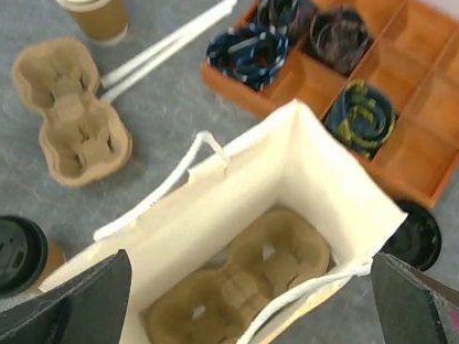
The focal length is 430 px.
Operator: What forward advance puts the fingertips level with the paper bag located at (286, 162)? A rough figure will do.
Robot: ~20cm
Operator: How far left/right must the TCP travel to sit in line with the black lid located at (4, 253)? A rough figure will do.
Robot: left 25cm
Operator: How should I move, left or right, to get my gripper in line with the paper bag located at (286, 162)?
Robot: right
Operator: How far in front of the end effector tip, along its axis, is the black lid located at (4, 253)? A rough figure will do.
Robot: ~17cm
